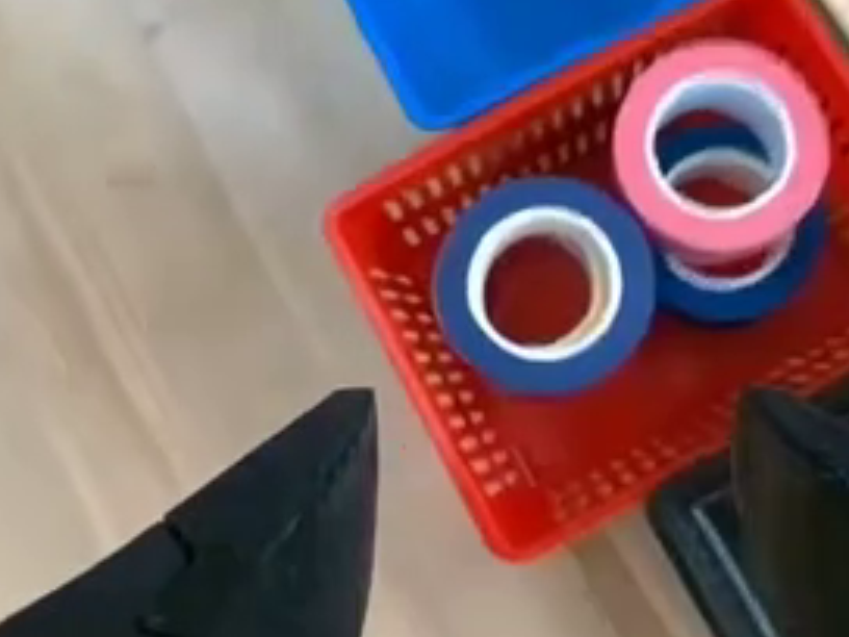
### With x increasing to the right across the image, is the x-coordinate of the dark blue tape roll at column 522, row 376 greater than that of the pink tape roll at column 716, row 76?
no

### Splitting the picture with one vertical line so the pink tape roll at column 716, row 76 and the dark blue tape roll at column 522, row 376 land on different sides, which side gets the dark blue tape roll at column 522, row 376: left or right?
left

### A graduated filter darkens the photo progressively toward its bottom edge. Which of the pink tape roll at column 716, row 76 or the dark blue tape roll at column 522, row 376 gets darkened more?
the dark blue tape roll

